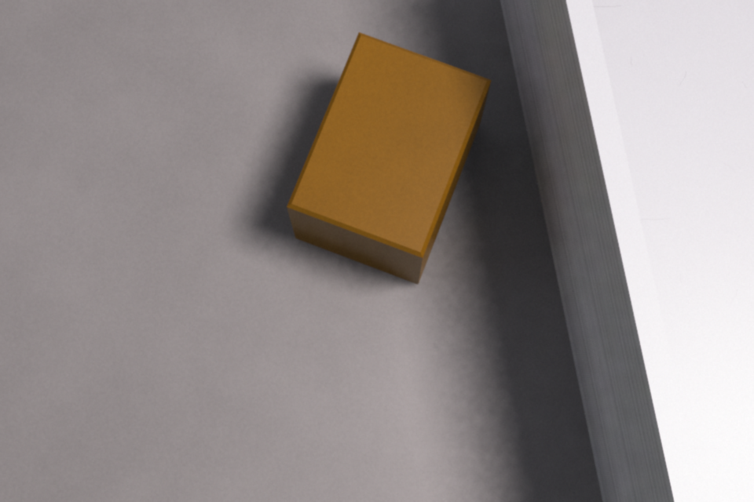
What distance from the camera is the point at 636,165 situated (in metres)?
0.323

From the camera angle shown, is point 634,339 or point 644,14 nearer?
point 634,339

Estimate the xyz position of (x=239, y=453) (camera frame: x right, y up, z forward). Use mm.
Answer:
(-34, -50, 311)

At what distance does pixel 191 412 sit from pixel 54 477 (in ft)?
0.119

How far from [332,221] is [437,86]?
4.0 centimetres

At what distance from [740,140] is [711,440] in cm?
7.7

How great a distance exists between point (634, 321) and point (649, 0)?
0.122 m

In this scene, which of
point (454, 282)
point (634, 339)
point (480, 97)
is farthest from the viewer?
point (454, 282)

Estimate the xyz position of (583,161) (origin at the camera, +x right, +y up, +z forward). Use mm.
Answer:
(43, 19, 264)

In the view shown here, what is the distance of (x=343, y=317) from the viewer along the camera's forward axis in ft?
1.043

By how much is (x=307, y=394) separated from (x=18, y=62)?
0.380ft

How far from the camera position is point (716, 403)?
1.018 ft

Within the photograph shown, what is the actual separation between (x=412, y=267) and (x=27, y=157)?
0.106 metres

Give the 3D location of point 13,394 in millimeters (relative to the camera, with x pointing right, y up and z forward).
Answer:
(-90, -35, 314)

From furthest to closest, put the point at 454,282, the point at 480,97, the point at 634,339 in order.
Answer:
the point at 454,282 → the point at 480,97 → the point at 634,339

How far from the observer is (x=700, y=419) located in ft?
1.016

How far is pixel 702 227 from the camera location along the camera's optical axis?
12.59 inches

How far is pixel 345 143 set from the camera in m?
0.292

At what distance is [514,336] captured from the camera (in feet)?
1.040

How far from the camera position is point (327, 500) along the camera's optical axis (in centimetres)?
30.9

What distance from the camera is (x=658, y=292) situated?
31.6 cm

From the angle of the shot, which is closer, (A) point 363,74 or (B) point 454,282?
(A) point 363,74
